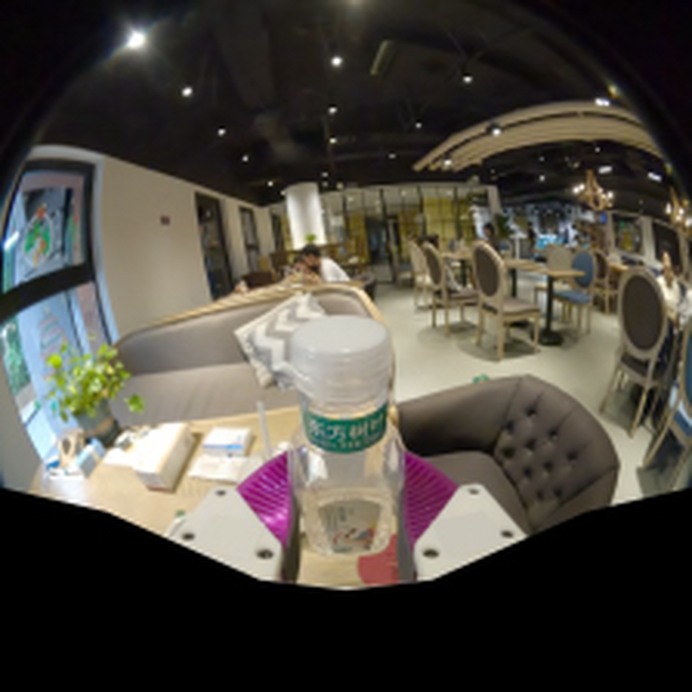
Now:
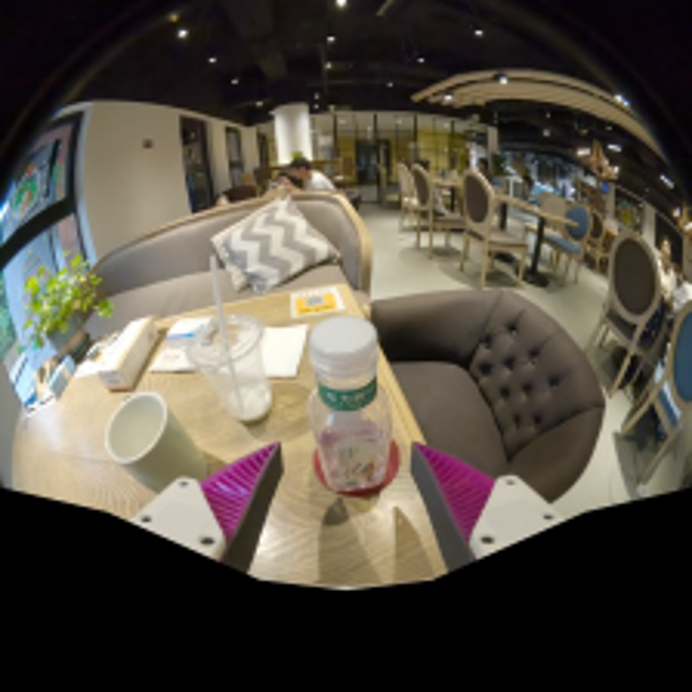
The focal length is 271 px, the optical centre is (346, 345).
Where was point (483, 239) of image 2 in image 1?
[497, 312]
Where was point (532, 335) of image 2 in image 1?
[551, 415]
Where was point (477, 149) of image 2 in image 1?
[480, 212]
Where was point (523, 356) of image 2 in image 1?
[543, 437]
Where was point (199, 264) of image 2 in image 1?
[223, 355]
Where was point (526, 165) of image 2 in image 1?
[528, 218]
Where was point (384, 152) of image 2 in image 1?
[393, 228]
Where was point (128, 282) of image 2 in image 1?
[151, 365]
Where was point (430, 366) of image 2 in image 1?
[457, 457]
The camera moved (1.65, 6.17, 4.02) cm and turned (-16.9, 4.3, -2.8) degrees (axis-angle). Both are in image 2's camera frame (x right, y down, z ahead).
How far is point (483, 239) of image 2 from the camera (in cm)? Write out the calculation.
Match in image 1: (497, 312)
Lens distortion: too large to triangulate
Depth ≈ 183.8 cm
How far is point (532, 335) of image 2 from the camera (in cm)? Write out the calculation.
Match in image 1: (551, 415)
Lens distortion: too large to triangulate
Depth ≈ 51.2 cm
